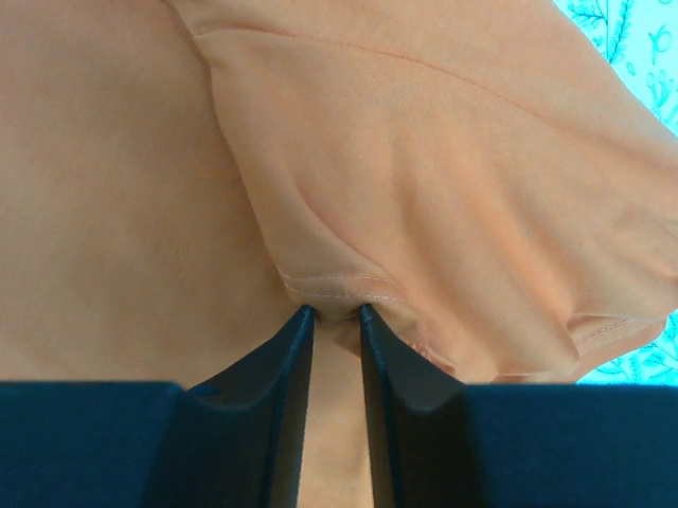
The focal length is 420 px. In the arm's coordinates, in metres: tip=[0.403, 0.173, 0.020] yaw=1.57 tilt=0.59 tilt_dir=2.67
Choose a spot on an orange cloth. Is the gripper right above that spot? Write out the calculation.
Orange cloth: at (441, 163)
Spot straight below the gripper: (335, 312)
Error right in the image ~ 0.037 m
Error up in the image ~ 0.051 m
Image right, in the arm's axes = (cos(yaw), sin(yaw)) = (cos(1.57), sin(1.57)) = (0.001, 1.000)
Image up, in the arm's axes = (-sin(yaw), cos(yaw)) = (-1.000, 0.001)
Move = error right * image right + error up * image up = 0.037 * (0.001, 1.000) + 0.051 * (-1.000, 0.001) = (-0.051, 0.037) m
New position = tip + move = (0.403, 0.173) + (-0.051, 0.037) = (0.352, 0.210) m
Length of the move = sqrt((-0.051)**2 + 0.037**2) = 0.063 m
Lined up (within 0.02 m)? 0.063 >= 0.02, so no
